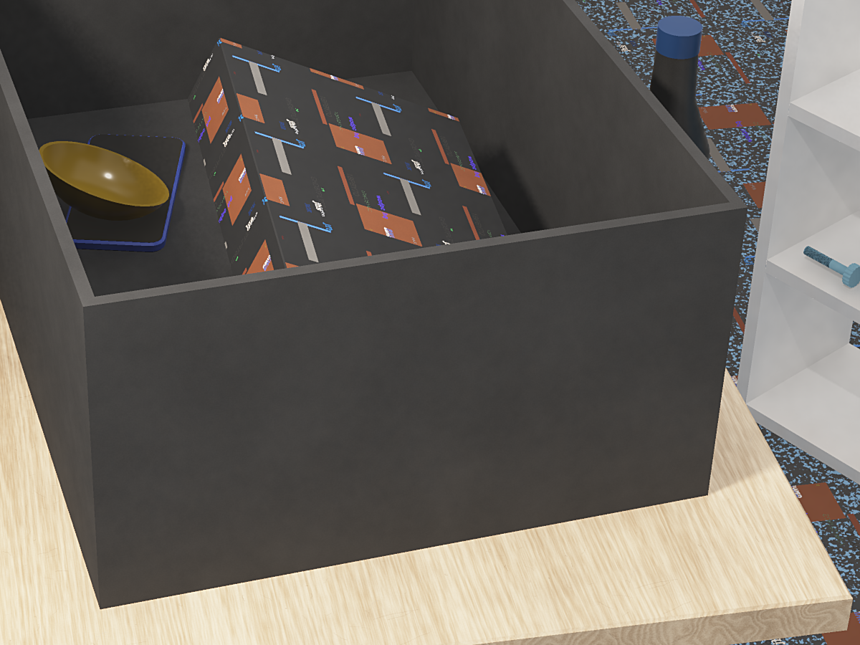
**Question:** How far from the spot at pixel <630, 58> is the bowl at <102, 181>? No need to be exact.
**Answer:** 2.1 metres or so.

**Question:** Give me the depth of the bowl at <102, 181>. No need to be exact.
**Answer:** The camera is 1.7 metres from the bowl at <102, 181>.

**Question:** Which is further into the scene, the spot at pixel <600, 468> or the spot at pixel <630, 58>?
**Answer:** The spot at pixel <630, 58>, I'd say.

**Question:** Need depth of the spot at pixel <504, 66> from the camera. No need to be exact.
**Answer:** It's roughly 1.7 metres from the lens.

